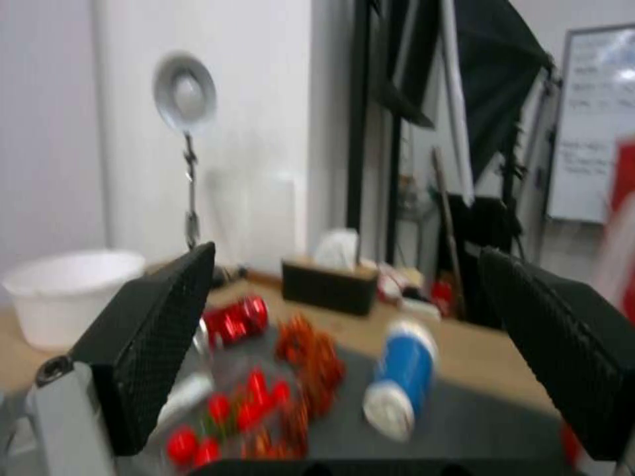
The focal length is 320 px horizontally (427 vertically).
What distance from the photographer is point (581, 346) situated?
0.076 meters

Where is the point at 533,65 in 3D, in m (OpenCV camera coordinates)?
(0.744, -0.456, 1.102)

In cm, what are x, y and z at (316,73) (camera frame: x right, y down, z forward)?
(-0.5, -32.6, 83.0)

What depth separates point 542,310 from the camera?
8.8 centimetres

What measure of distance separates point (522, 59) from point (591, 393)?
4.265ft

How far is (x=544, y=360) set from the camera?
8.9 cm

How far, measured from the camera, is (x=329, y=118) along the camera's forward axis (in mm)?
876

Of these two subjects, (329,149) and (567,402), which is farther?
(329,149)

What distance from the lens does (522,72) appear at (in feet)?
3.607

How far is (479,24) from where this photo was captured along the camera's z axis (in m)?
1.058

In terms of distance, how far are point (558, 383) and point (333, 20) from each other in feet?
3.003

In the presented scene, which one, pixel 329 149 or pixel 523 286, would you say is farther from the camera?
pixel 329 149

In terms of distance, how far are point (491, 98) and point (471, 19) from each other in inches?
8.17

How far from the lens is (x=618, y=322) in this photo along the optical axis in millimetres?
78

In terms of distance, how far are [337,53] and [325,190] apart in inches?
11.39

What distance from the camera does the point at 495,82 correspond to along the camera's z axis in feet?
3.577

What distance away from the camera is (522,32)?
1.086m

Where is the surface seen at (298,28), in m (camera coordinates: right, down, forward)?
(-0.052, -0.419, 0.842)

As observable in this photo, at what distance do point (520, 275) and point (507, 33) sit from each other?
1.253m
